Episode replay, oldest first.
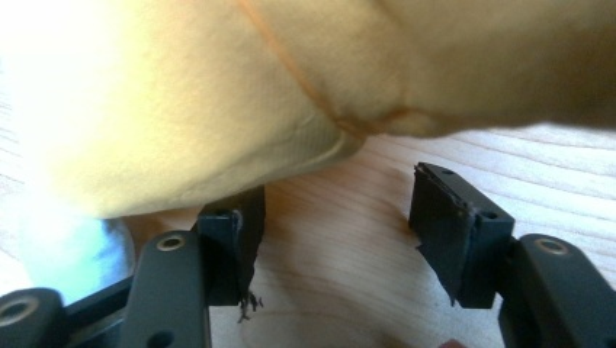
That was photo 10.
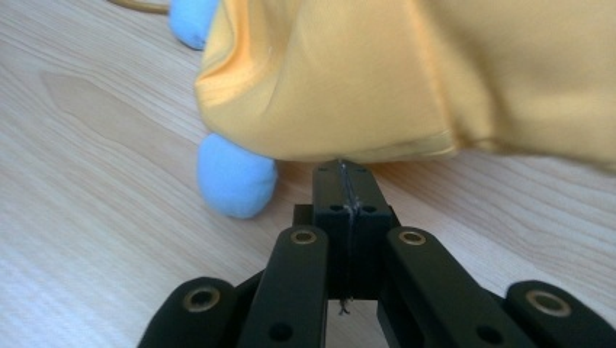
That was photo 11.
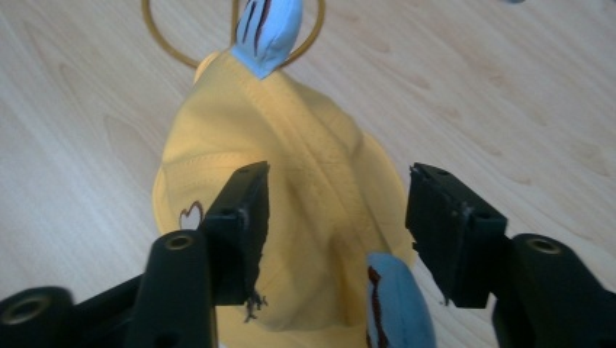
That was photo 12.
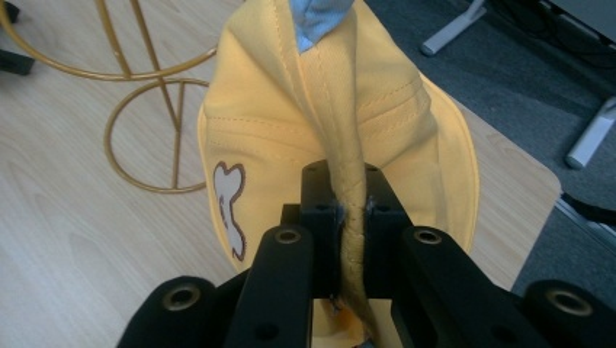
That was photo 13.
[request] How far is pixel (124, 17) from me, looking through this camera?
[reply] It's roughly 436 mm from the lens.
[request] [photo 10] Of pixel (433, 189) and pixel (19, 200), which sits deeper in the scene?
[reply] Pixel (19, 200) is deeper.
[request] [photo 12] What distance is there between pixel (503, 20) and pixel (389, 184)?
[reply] Straight line: 221 mm.
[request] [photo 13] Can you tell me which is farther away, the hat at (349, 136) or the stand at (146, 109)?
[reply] The stand is further away.
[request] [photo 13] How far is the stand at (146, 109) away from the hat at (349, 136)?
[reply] Estimated: 365 mm.
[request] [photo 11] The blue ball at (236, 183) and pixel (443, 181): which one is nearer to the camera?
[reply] The blue ball at (236, 183) is the nearer one.
